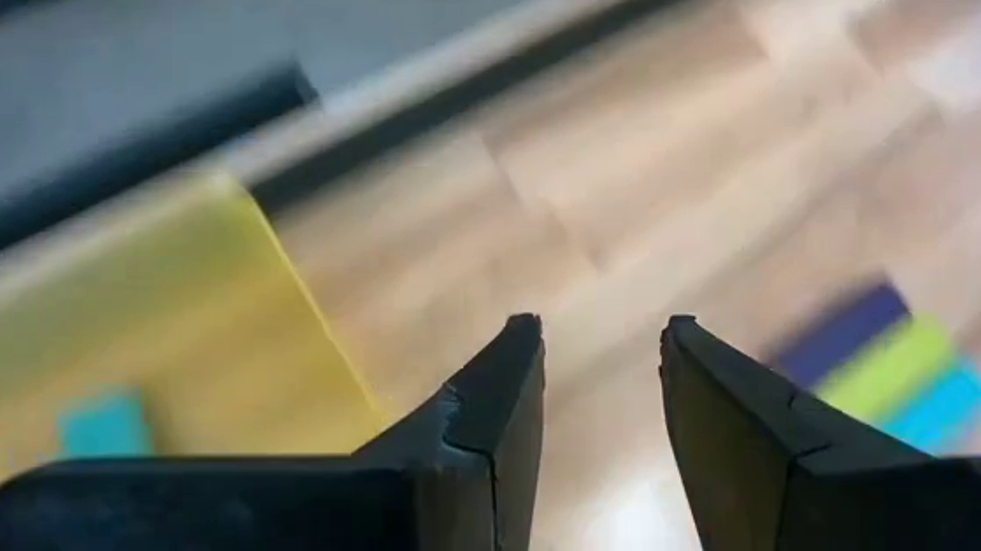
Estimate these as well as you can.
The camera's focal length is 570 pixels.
Getting the yellow-green block @ (x=869, y=386) to the yellow bin @ (x=171, y=314) means moving it which way on screen, right or left?
Answer:
left
Is 30 cm forward too short, in the sense that the gripper's fingertips would stop short of the yellow bin @ (x=171, y=314)?
Answer:
Nope
Moving forward 6.1 cm, would the gripper's fingertips go farther than the yellow-green block @ (x=869, y=386)?
Answer:
Nope
Hey, if I want the gripper to keep clear of the yellow-green block @ (x=869, y=386), should it head down or up in the picture?
Answer:
up
